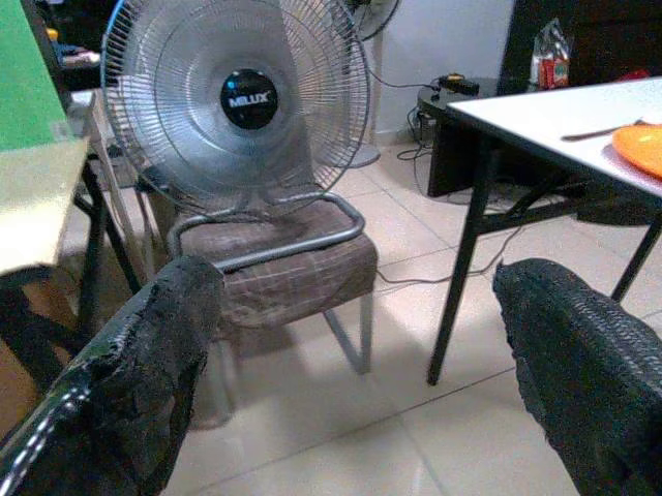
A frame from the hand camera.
If I'm looking through this camera, how far away is the spot at [60, 91]? Give it in m. Format: JSON
Answer:
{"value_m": 0.576}
Checking: how far is the spot at [280, 66] from my camera right now? Give it in m. Format: JSON
Answer:
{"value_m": 0.674}
Is the spot at [442, 443] in excess of 0.47 m from the lens? Format: JSON
Answer:
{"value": true}
How far is the spot at [179, 155] away from the spot at [117, 463]? Give it in m. Format: JSON
Answer:
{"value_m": 0.691}
what's the real distance the spot at [442, 443] to the spot at [633, 165]
Give it in m. Format: JSON
Answer:
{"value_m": 0.662}
how much further is the spot at [344, 91] than the spot at [117, 463] from the cam
Give it in m. Format: JSON
Answer:
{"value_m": 0.670}
